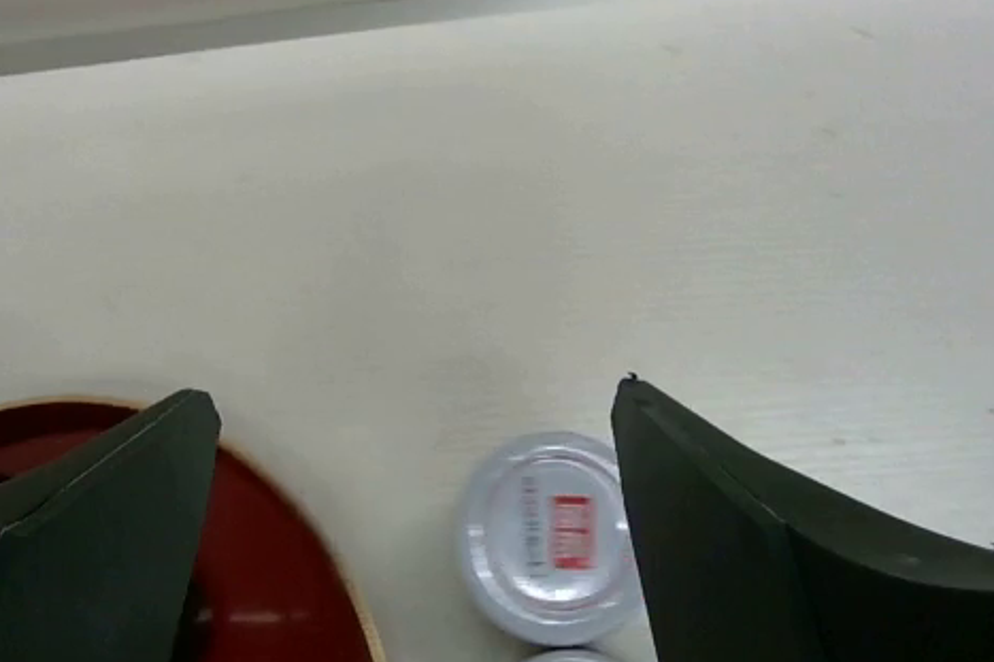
> Going 0.04 m along the direction the fingers point: short of the white-lidded jar @ x=548, y=560 still? (yes/no)
No.
> Relative to my fingertips, how far to the side is the white-lidded jar @ x=548, y=560?
Right 0.037 m.
